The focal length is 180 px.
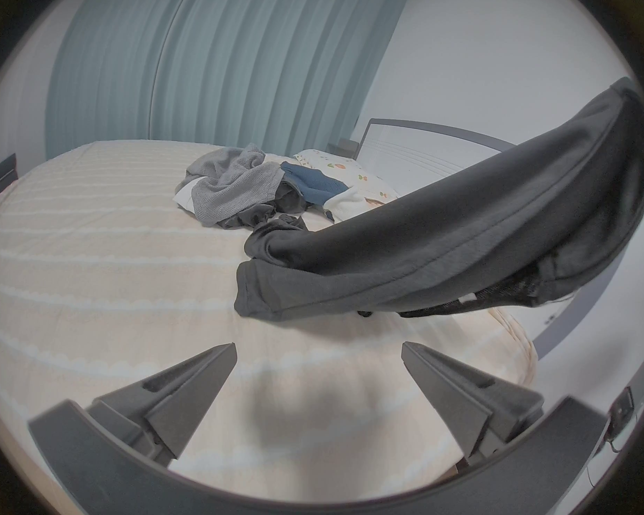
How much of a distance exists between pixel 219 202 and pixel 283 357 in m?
0.263

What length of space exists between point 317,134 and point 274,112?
41.4cm

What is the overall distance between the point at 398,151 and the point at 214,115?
1.350 metres

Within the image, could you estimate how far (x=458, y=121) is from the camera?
511 mm

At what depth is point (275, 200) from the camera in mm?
369

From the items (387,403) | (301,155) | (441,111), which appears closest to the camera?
(387,403)

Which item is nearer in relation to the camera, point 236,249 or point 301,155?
point 236,249

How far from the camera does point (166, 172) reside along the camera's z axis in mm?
422

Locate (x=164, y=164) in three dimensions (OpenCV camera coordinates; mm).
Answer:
(-558, -332, 465)

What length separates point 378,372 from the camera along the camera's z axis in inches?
7.11

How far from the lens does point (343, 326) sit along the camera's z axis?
22.1cm

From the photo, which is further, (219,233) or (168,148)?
(168,148)

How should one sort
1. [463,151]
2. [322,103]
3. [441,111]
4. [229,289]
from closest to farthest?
[229,289]
[463,151]
[441,111]
[322,103]

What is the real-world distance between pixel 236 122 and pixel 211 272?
4.865 feet

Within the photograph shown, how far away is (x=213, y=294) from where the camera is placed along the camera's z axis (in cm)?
19.5

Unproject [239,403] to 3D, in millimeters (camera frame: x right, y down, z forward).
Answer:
(-69, 125, 118)

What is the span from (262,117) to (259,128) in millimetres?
94

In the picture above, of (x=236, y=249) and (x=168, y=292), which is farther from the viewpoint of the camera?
(x=236, y=249)

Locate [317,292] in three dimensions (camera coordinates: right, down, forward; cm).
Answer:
(-0.3, 2.8, 14.5)

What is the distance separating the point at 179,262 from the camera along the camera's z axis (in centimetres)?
20.8

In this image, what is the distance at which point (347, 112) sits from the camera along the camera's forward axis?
128.7 cm

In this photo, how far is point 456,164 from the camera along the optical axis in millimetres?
543

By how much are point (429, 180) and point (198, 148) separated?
1164mm
